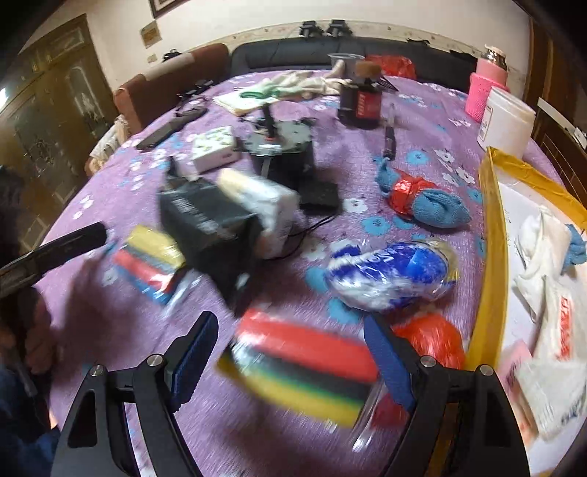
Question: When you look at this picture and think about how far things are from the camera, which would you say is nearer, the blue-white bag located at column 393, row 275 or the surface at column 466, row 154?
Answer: the blue-white bag located at column 393, row 275

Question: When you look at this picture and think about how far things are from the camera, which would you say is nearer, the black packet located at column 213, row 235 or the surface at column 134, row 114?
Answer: the black packet located at column 213, row 235

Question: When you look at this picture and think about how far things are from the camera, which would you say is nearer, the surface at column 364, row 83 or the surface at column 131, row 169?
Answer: the surface at column 364, row 83

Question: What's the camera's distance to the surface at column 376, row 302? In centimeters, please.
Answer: 10.9 cm

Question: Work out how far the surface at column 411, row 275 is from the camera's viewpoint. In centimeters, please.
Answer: 10.6 cm

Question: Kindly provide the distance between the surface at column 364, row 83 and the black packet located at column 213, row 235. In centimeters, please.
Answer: 26.3 cm

